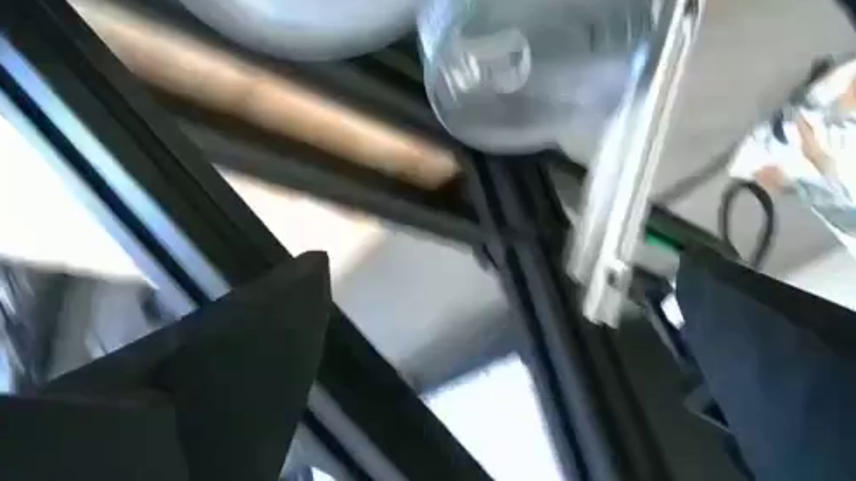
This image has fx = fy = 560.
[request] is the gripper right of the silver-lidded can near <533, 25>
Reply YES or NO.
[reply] NO
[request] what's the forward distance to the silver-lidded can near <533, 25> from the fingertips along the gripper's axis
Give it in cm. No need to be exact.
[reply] That'd be 10 centimeters.
